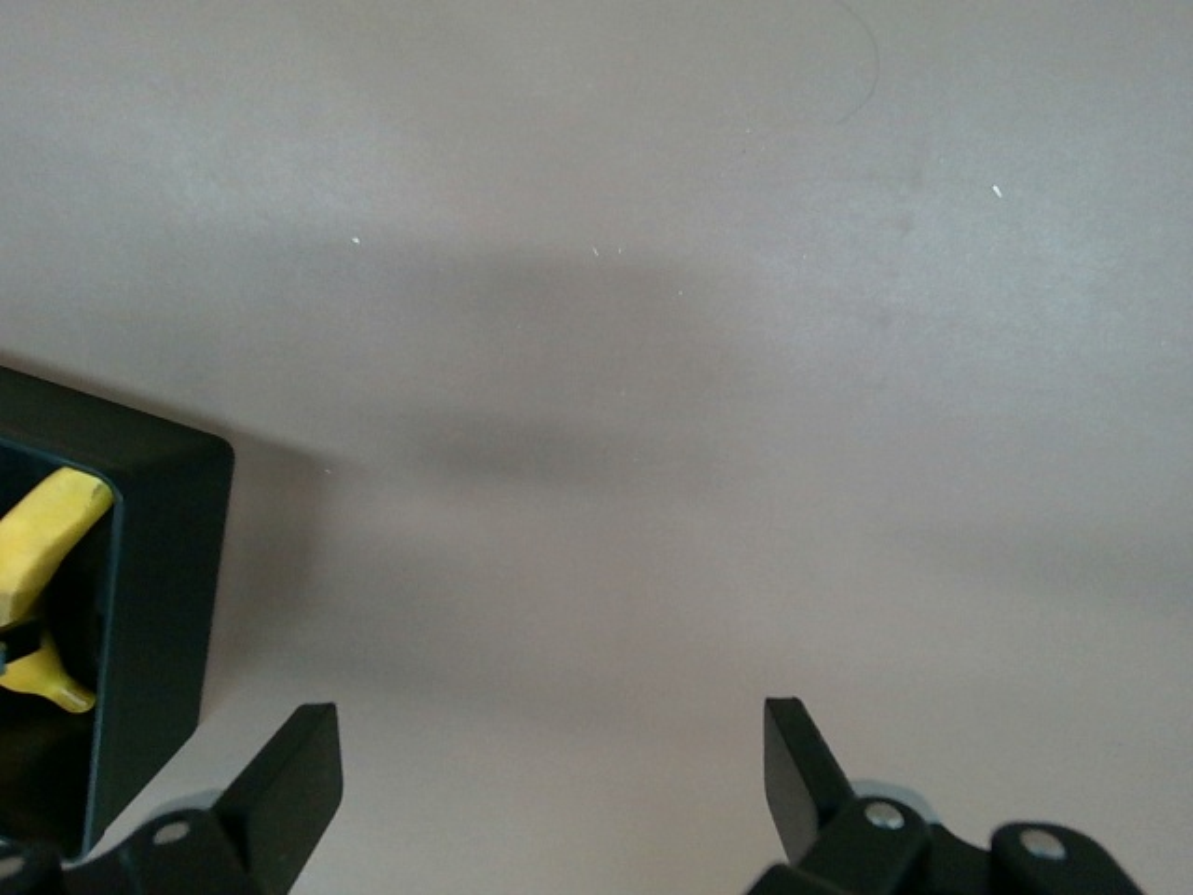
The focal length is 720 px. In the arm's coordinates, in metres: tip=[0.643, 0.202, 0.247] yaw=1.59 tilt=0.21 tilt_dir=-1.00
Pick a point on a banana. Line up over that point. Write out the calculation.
Banana: pixel (60, 511)
Going straight down, the gripper lands at: (656, 459)
Error right in the picture ≈ -0.351 m
Error up in the picture ≈ -0.031 m
Picture right, in the arm's axes = (cos(yaw), sin(yaw)) = (cos(1.59), sin(1.59)) = (-0.019, 1.000)
Picture up, in the arm's axes = (-sin(yaw), cos(yaw)) = (-1.000, -0.019)
Move = error right × picture right + error up × picture up = -0.351 × (-0.019, 1.000) + (-0.031) × (-1.000, -0.019) = (0.038, -0.350) m
Target = tip + move = (0.643, 0.202) + (0.038, -0.350) = (0.681, -0.148) m
Distance to move = √(0.038² + (-0.350)²) = 0.352 m
Lined up already (within 0.02 m)? 0.352 ≥ 0.02, so no
